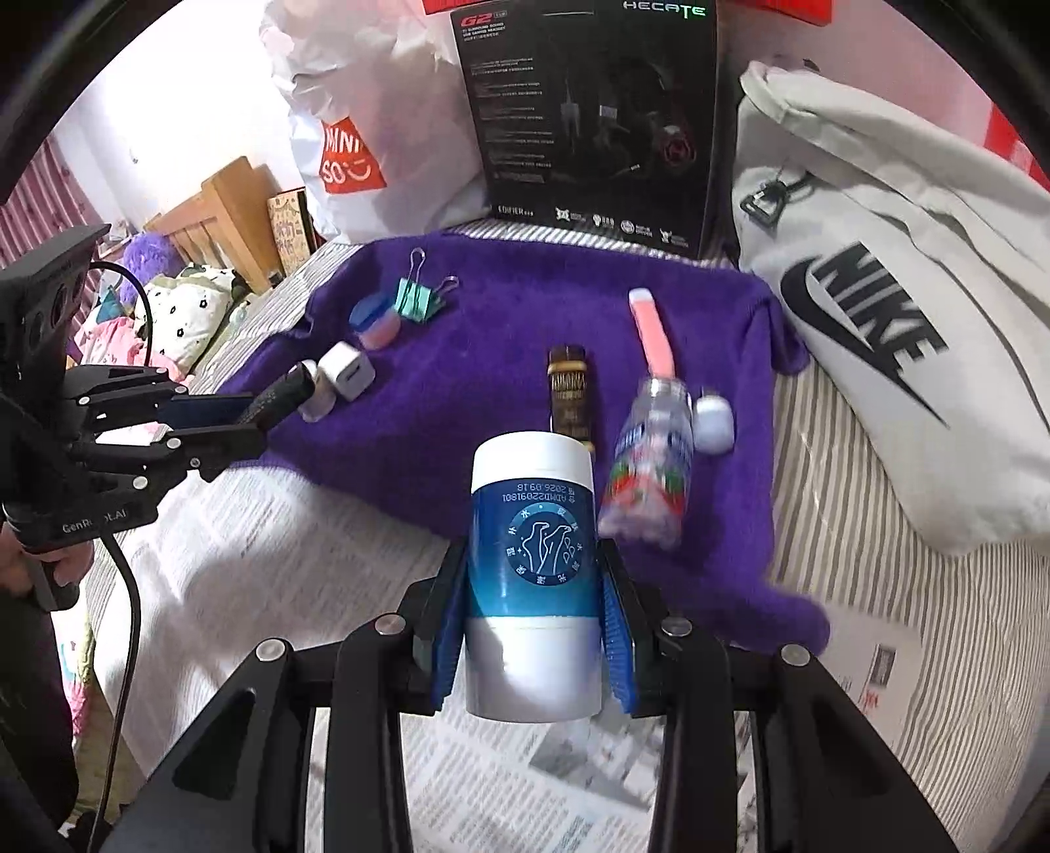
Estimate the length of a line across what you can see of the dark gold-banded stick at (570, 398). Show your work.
True size ≈ 2.2 cm
Opposite edges: (550, 400), (590, 397)
Size in pixels = √((590 − 550)² + (400 − 397)²) = 40 px
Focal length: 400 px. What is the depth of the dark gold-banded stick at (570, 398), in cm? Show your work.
Depth = focal length × true size / size in pixels = 400 × 2.2 / 40 = 22.0 cm
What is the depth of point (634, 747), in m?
0.138
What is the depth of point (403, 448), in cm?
23.1
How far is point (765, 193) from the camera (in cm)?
21.1
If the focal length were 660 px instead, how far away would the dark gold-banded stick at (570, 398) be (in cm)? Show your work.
Depth = focal length × true size / size in pixels = 660 × 2.2 / 40 = 36.3 cm
